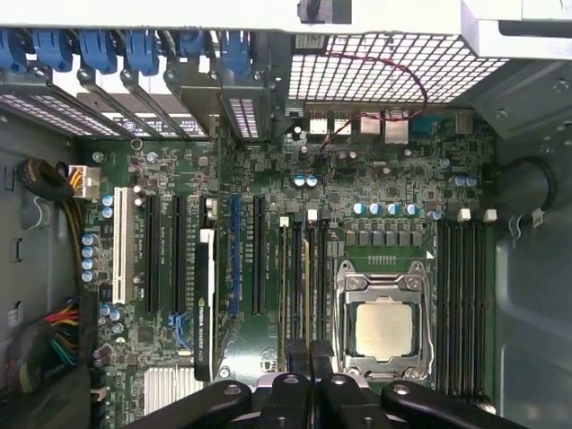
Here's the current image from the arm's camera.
What depth does the camera see the point at (79, 43) at?
Answer:
159 mm
What depth does the camera see the point at (170, 227) at?
Answer:
273 mm
What depth does the camera see the point at (312, 310) at?
Answer:
272 mm
What depth does the camera see the point at (480, 353) at?
Answer:
275 mm
What depth does the camera see the point at (82, 366) at?
Answer:
239 mm
What depth does the camera see the point at (331, 33) at?
Answer:
129 mm
depth of the point at (518, 361)
Answer:
255 mm
How far would I have to move to get from the point at (82, 366) to the point at (480, 353) in a straight line?
Answer:
294 mm
